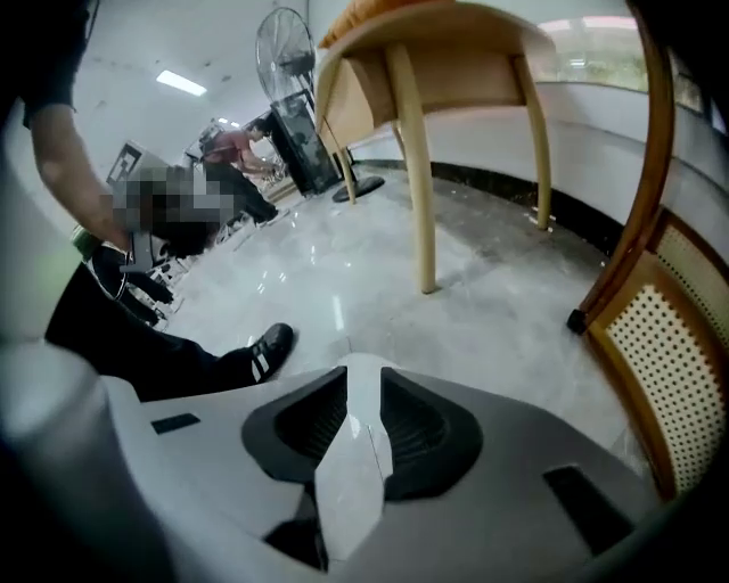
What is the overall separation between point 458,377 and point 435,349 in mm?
60

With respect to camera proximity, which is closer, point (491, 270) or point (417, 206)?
point (417, 206)

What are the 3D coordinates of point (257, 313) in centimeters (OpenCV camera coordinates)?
(-37.6, 8.8, 54.2)

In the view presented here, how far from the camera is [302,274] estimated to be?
1.989ft

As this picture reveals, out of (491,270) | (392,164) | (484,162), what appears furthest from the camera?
(392,164)

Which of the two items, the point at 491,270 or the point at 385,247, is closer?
the point at 491,270

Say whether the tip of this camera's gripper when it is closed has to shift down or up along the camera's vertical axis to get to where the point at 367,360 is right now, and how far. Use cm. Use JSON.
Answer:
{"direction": "down", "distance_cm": 7.8}

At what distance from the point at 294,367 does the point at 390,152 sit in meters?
1.68

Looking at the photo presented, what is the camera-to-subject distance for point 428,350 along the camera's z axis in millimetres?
272

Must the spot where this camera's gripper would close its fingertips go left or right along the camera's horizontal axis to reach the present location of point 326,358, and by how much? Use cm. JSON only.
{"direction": "left", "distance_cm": 7.3}

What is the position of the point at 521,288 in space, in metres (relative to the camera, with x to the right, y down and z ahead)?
(0.306, 0.000, 0.271)

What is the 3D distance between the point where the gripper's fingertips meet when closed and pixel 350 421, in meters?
0.20

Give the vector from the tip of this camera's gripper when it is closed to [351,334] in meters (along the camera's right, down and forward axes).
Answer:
(-0.023, 0.043, 0.248)

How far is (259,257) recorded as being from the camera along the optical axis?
37.33 inches

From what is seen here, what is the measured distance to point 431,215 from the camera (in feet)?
0.88

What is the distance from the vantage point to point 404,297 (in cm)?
36.9

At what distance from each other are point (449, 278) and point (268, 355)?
1.485ft

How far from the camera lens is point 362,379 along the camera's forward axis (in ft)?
0.91

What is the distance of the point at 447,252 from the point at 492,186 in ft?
1.40

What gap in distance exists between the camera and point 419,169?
21.9 centimetres

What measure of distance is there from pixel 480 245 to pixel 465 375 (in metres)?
0.33

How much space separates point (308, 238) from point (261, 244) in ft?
1.86

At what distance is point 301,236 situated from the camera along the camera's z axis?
2.956 feet

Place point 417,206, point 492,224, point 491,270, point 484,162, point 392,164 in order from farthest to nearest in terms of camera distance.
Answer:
point 392,164 > point 484,162 > point 492,224 > point 491,270 > point 417,206

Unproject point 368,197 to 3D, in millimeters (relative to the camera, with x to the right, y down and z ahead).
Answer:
(18, -547, 965)

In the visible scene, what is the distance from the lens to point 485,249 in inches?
14.66

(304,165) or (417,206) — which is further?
(304,165)
